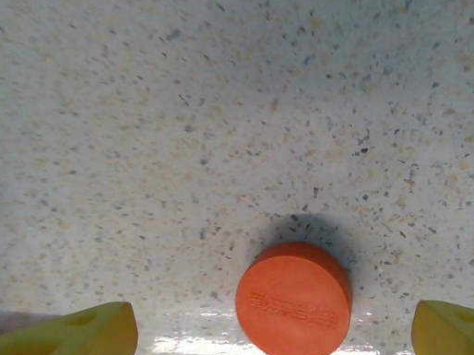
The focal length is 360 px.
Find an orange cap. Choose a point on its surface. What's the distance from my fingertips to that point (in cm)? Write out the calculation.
Where the fingertips would meet: pixel (273, 319), depth: about 9.3 cm
Orange cap: pixel (294, 296), depth: about 15.2 cm
Forward = object depth - fingertip depth = 15.2 - 9.3 = 5.9 cm
Right of the fingertips: about 1.0 cm
Down from the fingertips: about 1.2 cm
Straight-line distance = sqrt(forward^2 + right^2 + down^2) = sqrt(5.9^2 + 1.0^2 + 1.2^2) = 6.1 cm
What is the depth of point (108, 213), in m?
0.193
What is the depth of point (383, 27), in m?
0.146
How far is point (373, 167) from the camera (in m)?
0.155
